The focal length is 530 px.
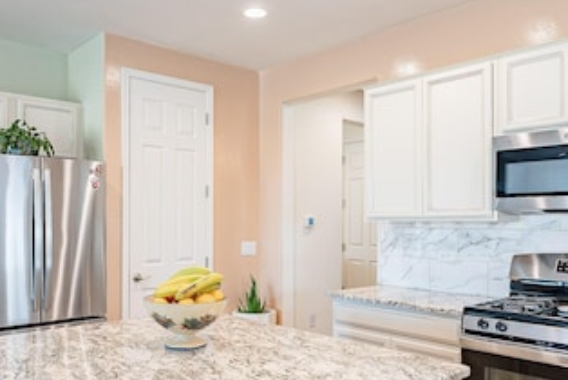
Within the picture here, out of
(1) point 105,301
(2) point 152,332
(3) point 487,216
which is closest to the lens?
(2) point 152,332

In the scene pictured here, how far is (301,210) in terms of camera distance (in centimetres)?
460

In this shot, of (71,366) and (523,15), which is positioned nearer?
(71,366)

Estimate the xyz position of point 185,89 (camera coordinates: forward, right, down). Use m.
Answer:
(4.19, -0.77, -0.77)

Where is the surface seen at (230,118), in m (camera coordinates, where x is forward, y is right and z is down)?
(4.53, -0.46, -0.59)

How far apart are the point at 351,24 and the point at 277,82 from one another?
1.09 meters

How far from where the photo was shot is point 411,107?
3245 mm

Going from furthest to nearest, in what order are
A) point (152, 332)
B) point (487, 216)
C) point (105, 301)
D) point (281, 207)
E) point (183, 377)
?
point (281, 207)
point (105, 301)
point (487, 216)
point (152, 332)
point (183, 377)

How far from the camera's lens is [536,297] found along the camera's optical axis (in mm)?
2820

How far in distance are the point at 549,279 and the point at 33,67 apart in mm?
3795

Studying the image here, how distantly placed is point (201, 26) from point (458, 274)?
2343 mm

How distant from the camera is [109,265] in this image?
3686 mm

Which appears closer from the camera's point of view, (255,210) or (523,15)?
(523,15)

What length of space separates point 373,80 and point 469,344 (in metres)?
2.02

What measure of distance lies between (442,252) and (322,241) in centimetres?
162

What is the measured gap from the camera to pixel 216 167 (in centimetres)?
439

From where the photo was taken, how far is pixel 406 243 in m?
3.65

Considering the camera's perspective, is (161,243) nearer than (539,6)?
No

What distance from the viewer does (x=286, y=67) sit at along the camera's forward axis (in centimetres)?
455

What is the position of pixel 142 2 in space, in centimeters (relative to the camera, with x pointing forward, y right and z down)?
(327, -86, -112)

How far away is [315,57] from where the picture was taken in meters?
4.31

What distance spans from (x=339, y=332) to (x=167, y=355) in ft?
5.94

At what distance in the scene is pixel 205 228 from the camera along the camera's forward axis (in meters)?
4.26
